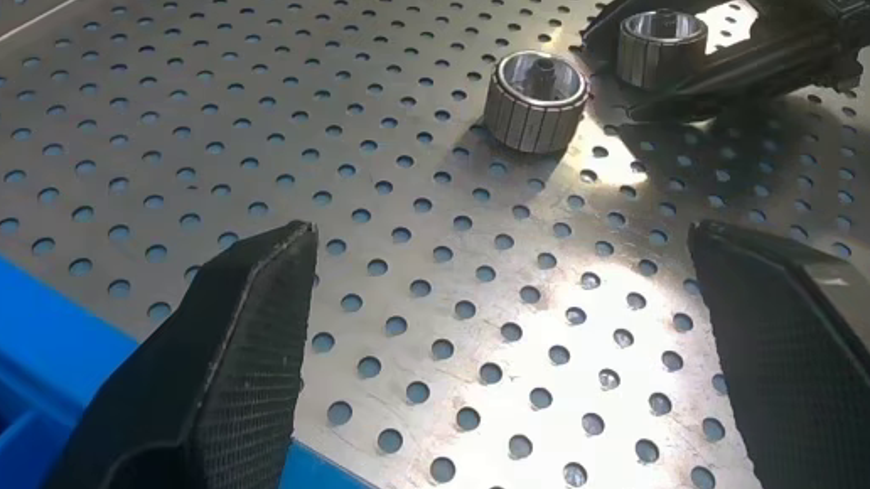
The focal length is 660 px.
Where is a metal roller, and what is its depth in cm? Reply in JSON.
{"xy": [537, 98], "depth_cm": 24.1}
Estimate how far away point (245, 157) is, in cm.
23.0
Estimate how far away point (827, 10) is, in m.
0.233
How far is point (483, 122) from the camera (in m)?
0.256
